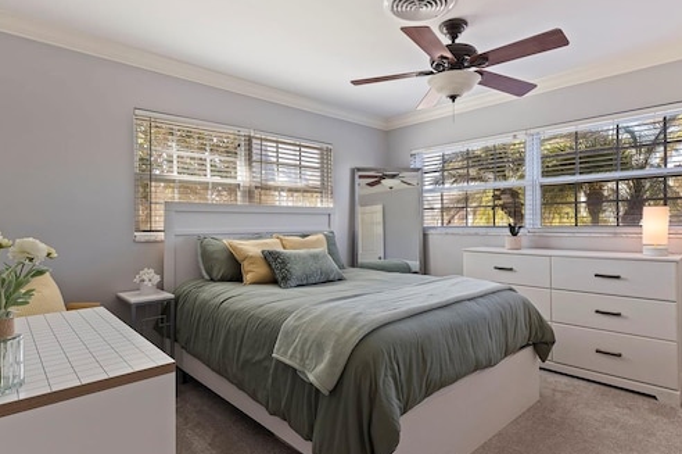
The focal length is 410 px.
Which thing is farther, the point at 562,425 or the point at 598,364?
the point at 598,364

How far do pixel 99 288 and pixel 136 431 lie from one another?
7.39 ft

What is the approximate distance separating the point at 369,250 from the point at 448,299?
2.51 m

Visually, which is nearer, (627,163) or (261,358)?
(261,358)

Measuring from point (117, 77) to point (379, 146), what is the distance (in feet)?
9.33

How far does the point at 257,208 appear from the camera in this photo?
3.75 metres

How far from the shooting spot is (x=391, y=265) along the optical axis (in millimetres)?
4504

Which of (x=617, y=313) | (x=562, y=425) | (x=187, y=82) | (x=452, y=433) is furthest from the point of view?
(x=187, y=82)

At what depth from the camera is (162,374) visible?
44.9 inches

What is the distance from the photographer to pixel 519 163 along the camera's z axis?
3.81m

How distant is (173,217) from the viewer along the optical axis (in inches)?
129

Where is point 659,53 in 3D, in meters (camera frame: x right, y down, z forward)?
(2.36, -1.29, 2.86)

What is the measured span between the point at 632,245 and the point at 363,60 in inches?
101

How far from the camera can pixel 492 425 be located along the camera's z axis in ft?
7.18

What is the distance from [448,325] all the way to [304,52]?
2243 mm

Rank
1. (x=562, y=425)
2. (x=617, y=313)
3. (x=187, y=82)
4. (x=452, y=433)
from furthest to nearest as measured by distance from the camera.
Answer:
1. (x=187, y=82)
2. (x=617, y=313)
3. (x=562, y=425)
4. (x=452, y=433)

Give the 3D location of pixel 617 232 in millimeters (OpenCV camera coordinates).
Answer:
(2241, 44, 3141)

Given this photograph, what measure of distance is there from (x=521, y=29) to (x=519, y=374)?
2.19 meters

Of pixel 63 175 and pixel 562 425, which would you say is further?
pixel 63 175

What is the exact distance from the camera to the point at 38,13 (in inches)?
102

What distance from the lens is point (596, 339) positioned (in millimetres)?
2857

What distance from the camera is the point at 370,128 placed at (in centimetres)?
487

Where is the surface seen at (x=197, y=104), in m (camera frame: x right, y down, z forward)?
(-1.19, -1.03, 3.50)
